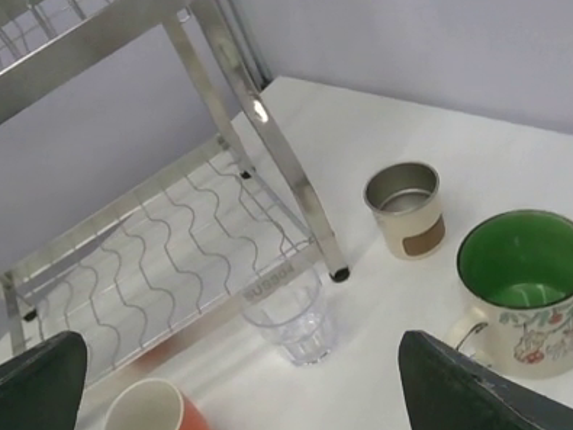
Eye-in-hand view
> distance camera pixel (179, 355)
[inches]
25.7
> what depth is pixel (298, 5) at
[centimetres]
86.3
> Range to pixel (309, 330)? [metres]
0.549
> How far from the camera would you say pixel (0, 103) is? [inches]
16.4
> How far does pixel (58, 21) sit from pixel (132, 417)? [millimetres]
558
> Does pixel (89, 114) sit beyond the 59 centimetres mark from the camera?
Yes.
